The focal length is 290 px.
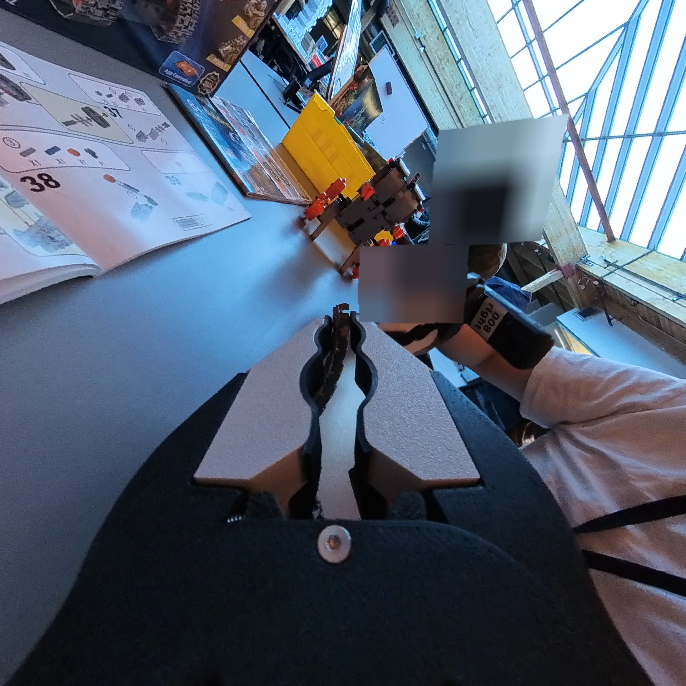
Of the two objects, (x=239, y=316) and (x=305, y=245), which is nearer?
(x=239, y=316)

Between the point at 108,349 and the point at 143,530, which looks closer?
the point at 143,530

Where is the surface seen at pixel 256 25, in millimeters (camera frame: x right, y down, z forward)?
(-93, -342, 310)

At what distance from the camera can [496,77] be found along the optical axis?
4.68m

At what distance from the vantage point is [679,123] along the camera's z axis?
422.8 cm

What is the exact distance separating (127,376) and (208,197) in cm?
18.2

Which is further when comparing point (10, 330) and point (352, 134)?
point (352, 134)

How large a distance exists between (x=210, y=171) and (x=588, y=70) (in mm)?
7640

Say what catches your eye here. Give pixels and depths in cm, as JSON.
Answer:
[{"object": "yellow bin", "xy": [326, 148], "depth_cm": 54.4}, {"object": "dark brown linked track strip", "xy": [334, 356], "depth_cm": 13.8}, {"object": "open instruction booklet", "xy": [93, 167], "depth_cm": 15.4}, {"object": "grey table", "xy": [167, 334], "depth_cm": 14.7}]

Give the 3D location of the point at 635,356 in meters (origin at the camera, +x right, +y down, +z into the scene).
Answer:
(4.983, 0.234, 4.904)

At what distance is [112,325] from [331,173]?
0.55m

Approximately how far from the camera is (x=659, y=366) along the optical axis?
4575 mm

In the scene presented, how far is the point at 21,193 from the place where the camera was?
0.12 meters

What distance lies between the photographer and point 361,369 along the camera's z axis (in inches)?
4.10

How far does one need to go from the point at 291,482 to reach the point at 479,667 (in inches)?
1.80

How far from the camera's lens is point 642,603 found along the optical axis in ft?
0.77

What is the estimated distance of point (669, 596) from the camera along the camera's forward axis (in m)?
0.23

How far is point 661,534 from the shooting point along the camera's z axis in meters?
0.25
